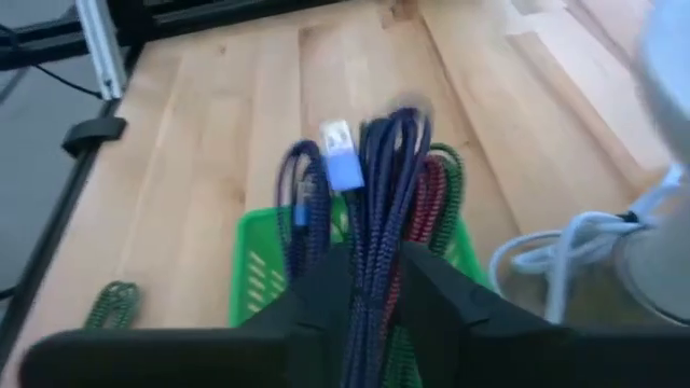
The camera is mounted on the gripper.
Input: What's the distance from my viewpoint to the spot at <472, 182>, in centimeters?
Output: I'd estimate 24.3 cm.
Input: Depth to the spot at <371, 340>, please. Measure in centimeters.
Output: It's about 12.1 cm away.
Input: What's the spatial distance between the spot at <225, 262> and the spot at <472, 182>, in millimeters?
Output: It comes to 178 mm.
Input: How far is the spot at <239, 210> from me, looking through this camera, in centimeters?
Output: The spot at <239, 210> sits about 25.9 cm away.
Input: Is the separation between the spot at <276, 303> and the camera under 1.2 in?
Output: no
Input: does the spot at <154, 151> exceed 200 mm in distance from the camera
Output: yes
